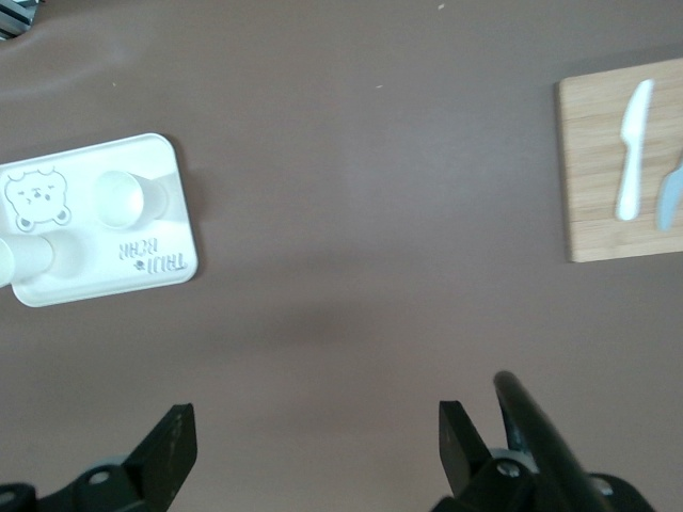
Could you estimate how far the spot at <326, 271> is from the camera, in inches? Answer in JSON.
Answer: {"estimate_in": 23.5}
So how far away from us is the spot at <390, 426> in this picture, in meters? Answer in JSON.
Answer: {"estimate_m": 0.616}
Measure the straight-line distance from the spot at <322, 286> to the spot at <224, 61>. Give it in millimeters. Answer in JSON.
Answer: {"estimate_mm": 345}
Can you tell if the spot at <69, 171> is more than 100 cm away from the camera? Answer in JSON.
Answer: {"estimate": false}
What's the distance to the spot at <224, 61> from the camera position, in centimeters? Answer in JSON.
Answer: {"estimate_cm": 57.3}
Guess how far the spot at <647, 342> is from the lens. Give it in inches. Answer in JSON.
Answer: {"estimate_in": 22.1}
